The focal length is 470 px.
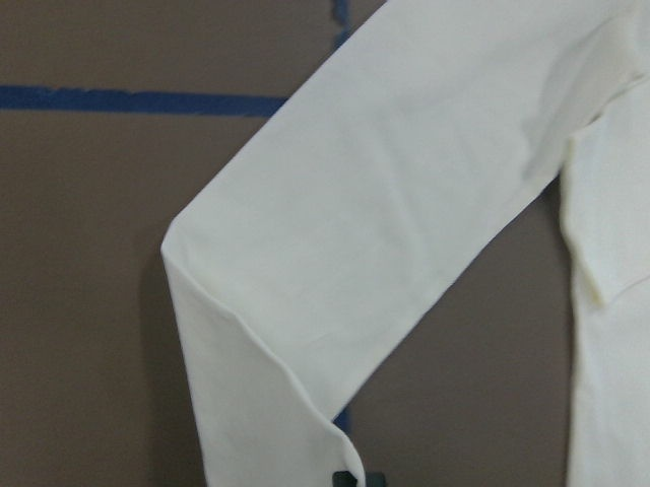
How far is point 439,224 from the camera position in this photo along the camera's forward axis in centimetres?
26.4

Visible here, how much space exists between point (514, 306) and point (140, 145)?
22.7 cm

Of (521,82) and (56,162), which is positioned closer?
(56,162)

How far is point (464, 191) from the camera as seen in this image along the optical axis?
10.61 inches

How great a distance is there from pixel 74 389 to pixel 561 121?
308 mm

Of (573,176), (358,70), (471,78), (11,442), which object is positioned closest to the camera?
(11,442)

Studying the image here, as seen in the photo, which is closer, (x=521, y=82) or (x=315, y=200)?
(x=315, y=200)

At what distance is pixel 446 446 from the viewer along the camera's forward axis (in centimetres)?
27.4

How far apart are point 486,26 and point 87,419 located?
0.294 m

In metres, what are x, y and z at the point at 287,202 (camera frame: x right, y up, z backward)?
(-0.019, 0.022, -0.236)

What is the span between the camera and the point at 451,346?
274 mm

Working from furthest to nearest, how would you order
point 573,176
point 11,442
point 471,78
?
point 573,176, point 471,78, point 11,442

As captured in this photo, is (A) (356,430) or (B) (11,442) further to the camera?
(A) (356,430)

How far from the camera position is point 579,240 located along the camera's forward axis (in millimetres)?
300

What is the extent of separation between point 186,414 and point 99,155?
0.126m

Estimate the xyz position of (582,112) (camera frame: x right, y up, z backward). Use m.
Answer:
(0.165, 0.086, -0.302)

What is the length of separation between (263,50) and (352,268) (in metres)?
0.120

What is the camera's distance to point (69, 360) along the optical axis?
8.14 inches

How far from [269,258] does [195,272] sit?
36 mm

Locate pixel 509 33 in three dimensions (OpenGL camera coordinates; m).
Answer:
(0.110, 0.127, -0.282)

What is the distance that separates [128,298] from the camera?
0.702 feet

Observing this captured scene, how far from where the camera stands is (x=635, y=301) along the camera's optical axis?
0.318 metres

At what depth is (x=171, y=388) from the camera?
0.720ft
